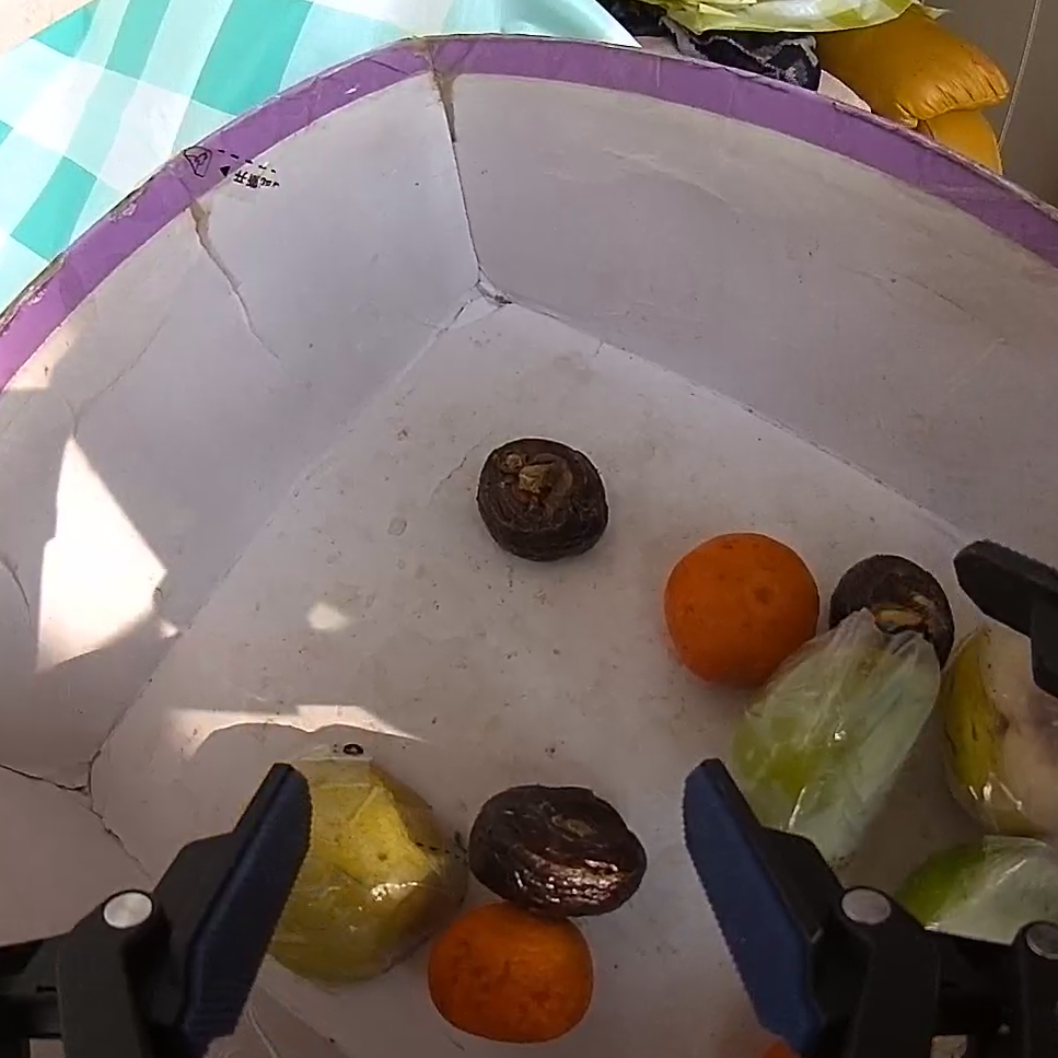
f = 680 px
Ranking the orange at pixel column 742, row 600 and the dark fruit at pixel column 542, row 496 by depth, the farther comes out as the dark fruit.
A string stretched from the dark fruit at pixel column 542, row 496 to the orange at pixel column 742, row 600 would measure 2.5 inches.
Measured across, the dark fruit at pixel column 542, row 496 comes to 1.4 inches.
